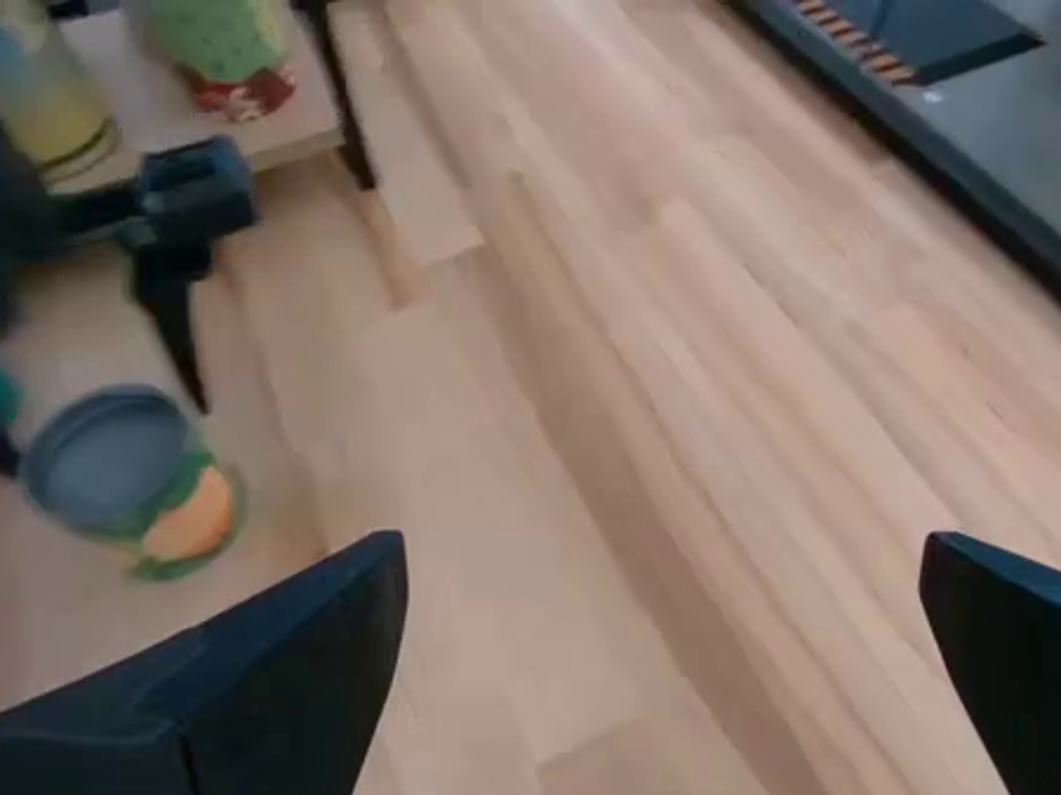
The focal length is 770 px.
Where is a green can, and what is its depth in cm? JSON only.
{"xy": [125, 478], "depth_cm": 29.2}
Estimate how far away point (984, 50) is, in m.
1.98
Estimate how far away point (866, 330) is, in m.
0.40
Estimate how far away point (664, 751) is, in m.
0.29
